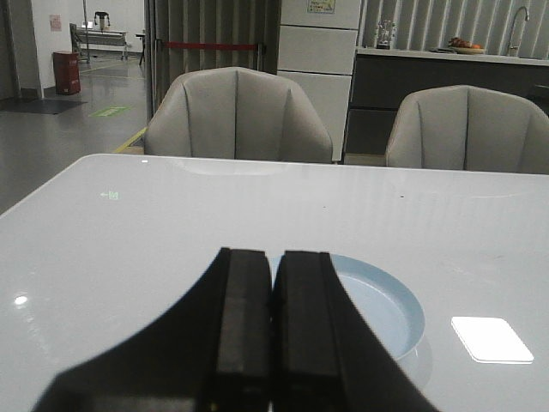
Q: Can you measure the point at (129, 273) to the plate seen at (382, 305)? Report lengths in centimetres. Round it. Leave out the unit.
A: 28
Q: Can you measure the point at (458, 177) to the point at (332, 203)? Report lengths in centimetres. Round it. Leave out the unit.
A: 35
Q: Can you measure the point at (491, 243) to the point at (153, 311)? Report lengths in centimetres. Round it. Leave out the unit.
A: 47
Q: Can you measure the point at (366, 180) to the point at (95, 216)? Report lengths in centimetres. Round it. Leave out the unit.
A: 51
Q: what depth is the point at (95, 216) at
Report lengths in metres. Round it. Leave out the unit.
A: 0.62
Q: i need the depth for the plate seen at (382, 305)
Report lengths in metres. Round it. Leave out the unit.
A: 0.45
